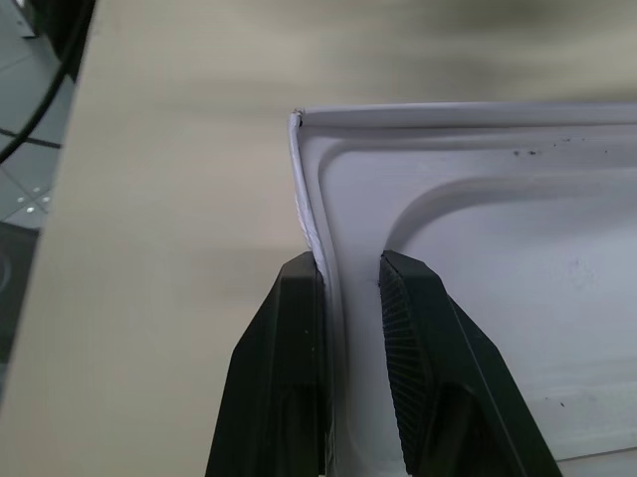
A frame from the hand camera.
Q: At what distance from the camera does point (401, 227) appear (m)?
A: 0.107 meters
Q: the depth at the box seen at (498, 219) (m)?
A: 0.115 meters
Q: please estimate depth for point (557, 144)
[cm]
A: 12.7 centimeters
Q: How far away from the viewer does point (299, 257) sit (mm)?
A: 93 millimeters
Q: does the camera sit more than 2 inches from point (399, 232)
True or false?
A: True
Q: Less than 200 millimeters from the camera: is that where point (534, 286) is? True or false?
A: True
